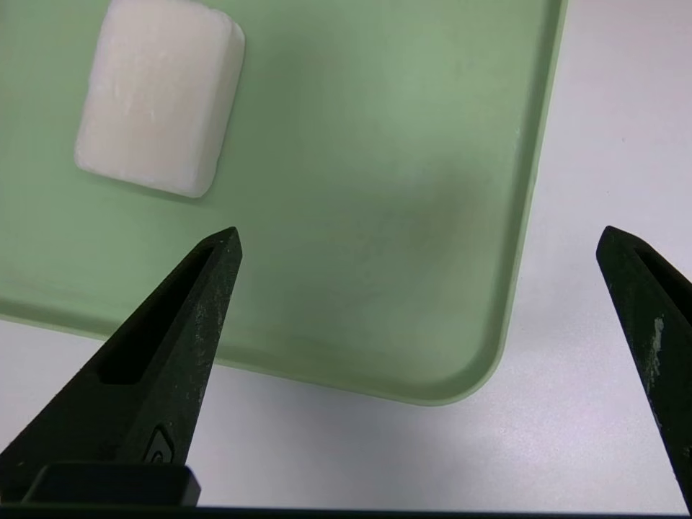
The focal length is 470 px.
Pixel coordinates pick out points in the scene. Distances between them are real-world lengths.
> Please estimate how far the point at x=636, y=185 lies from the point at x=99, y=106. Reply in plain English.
Close to 9.9 inches.
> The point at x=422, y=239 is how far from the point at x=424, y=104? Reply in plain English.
Best guess: 2.6 inches.
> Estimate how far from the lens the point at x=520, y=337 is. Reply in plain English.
Approximately 8.6 inches.
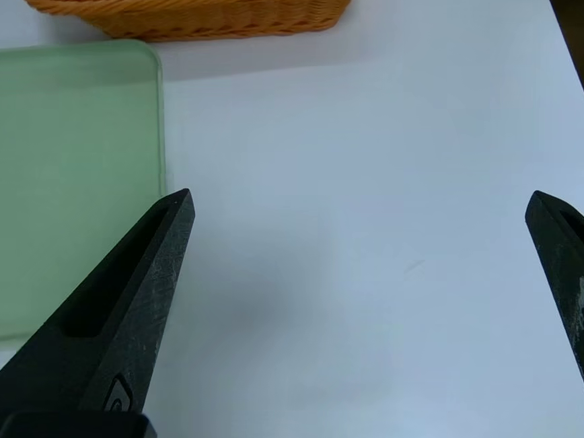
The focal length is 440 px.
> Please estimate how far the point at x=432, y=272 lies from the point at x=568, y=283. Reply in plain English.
Close to 10.5 inches.
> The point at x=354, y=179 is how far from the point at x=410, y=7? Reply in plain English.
Best guess: 8.1 inches.
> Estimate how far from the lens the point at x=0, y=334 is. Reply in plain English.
Approximately 13.5 inches.
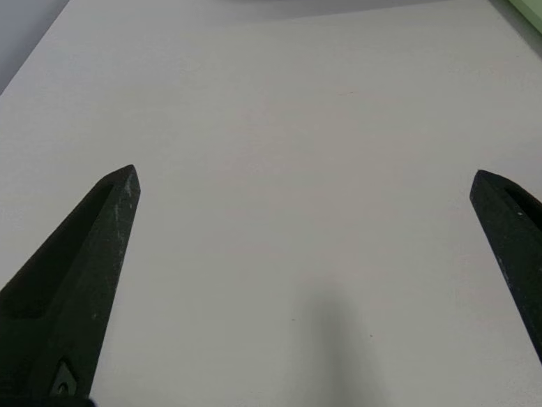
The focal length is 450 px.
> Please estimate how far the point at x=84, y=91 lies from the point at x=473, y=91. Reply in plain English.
Close to 11.4 inches.
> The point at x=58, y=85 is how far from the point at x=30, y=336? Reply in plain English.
Best guess: 13.6 inches.
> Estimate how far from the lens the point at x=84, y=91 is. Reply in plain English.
Approximately 13.9 inches.
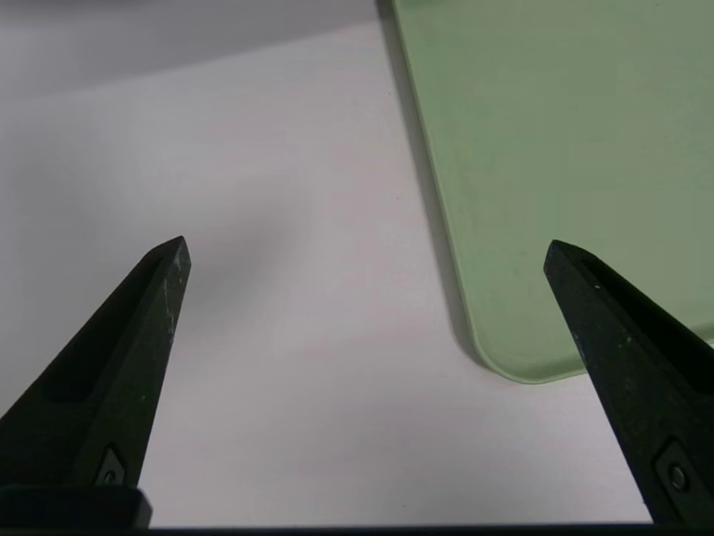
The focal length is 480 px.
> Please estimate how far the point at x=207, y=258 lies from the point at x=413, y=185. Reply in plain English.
Close to 5.0 inches.
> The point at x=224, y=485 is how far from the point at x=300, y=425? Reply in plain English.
Best guess: 2.2 inches.
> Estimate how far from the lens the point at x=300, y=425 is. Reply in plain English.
Approximately 10.7 inches.
